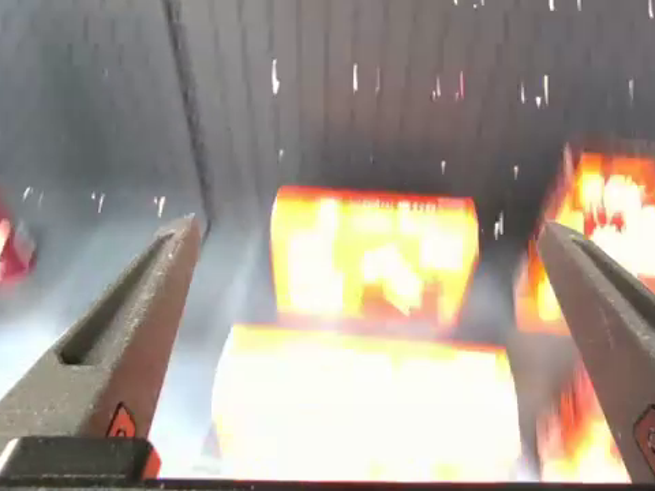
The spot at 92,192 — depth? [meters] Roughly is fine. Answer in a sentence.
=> From the viewpoint of this photo, the spot at 92,192 is 0.50 m away.
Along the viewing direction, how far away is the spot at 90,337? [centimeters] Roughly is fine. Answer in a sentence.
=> The estimated depth of the spot at 90,337 from the camera is 8 cm.
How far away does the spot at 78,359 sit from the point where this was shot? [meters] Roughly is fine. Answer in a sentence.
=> The spot at 78,359 appears at a camera distance of 0.07 m.
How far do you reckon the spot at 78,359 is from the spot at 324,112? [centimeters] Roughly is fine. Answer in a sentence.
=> The Euclidean distance from the spot at 78,359 to the spot at 324,112 measures 35 cm.
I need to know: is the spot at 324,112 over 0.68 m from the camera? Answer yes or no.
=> No
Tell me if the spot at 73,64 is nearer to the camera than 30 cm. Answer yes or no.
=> No
